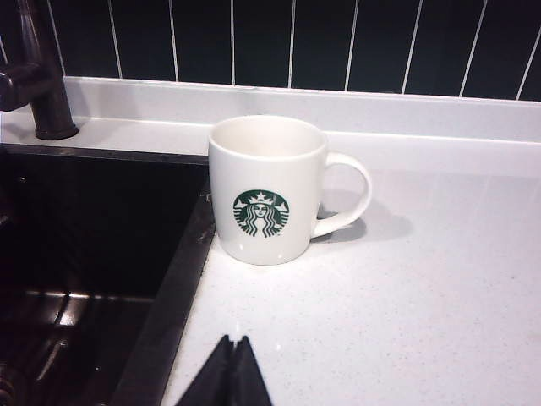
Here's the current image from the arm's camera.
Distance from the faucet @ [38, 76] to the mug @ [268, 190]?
I'd say 348 mm.
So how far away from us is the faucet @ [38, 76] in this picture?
Somewhere near 437 mm.
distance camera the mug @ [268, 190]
Looks like 254 mm.
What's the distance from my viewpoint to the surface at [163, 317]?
The surface at [163, 317] sits about 237 mm away.
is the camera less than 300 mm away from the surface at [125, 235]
no
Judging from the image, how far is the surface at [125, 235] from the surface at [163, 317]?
Estimated: 261 mm.
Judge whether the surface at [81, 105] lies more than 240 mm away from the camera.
yes
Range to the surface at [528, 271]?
It's roughly 299 mm from the lens.
